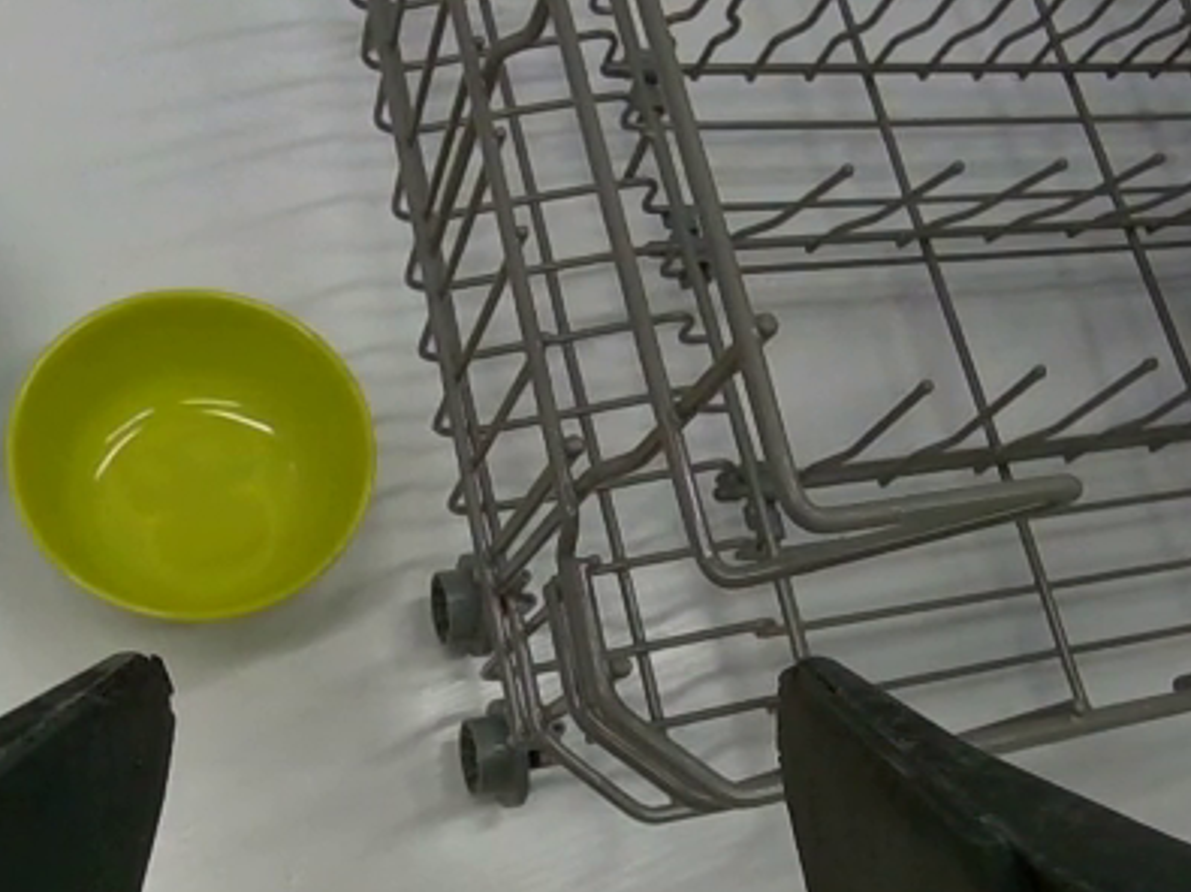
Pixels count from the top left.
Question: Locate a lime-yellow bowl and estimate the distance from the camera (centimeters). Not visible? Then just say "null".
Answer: [194, 450], 41.3 cm

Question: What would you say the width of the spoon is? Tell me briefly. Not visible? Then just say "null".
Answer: null

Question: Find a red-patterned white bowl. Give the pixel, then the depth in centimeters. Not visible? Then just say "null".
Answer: null

